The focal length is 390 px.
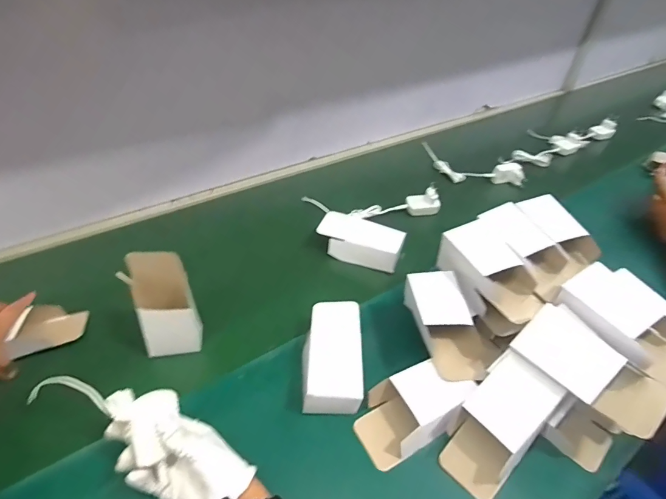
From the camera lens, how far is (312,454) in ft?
1.518

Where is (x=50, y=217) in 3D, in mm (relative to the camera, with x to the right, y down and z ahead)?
(-496, -56, 670)

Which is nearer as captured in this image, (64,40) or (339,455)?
(339,455)

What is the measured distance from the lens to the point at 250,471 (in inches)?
14.77

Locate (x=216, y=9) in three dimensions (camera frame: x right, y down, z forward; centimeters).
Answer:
(-18.7, -38.2, 61.4)

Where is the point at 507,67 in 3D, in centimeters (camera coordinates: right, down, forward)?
(59.1, -61.9, 132.9)

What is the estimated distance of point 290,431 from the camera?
0.471 meters

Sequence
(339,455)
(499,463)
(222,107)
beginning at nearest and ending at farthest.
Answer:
(499,463) → (339,455) → (222,107)

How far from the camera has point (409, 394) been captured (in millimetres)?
450

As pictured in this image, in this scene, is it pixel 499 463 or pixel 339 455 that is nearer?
pixel 499 463

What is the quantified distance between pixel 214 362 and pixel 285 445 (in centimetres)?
15.5

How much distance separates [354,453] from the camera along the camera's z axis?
1.510 feet

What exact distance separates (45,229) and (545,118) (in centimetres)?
168.9

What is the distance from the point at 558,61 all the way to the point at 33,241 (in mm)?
1638

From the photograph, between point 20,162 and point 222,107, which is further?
point 222,107

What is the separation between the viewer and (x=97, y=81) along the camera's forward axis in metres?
0.585

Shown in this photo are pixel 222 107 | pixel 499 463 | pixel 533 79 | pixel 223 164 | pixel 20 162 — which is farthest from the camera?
pixel 533 79

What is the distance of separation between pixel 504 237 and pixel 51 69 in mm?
684

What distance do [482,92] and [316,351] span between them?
1.220 meters

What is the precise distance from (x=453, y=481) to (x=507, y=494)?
54 mm

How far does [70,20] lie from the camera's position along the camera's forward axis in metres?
0.519

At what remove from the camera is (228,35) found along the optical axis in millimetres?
658

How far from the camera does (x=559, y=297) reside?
0.495 metres
